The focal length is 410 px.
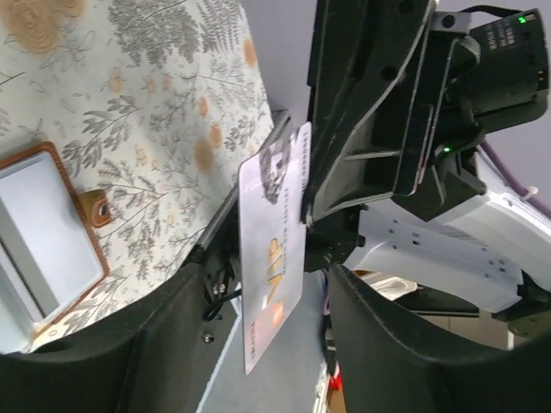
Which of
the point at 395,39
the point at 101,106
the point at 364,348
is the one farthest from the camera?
the point at 101,106

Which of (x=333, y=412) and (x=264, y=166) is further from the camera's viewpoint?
(x=333, y=412)

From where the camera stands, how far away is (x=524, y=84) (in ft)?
0.839

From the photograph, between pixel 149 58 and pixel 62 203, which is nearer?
pixel 62 203

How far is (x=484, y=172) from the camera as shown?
35.2 centimetres

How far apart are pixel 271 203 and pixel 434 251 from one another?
0.353m

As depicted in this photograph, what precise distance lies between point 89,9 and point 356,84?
0.758ft

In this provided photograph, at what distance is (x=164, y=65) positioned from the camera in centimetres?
39.5

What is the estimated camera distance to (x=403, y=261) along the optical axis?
0.438 metres

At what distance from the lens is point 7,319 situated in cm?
22.1

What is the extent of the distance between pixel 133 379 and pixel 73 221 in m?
0.229

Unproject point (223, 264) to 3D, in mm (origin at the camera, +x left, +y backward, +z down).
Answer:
(58, -458, 65)

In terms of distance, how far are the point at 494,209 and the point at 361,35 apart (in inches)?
8.81

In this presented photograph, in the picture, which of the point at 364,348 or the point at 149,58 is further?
the point at 149,58

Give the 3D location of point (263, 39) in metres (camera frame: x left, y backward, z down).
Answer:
(0.019, -0.659, -0.267)

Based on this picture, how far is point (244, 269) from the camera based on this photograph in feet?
0.435

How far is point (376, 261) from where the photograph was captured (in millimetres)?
441

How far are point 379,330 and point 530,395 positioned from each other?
1.81 inches

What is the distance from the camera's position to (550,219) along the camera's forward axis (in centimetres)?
38.7

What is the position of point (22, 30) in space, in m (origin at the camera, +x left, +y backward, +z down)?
(0.158, -0.254, -0.110)

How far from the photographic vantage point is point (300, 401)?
72.1 centimetres

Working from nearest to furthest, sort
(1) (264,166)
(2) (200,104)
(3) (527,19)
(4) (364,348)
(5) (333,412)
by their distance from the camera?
1. (4) (364,348)
2. (1) (264,166)
3. (3) (527,19)
4. (2) (200,104)
5. (5) (333,412)

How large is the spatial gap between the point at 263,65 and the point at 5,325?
573mm
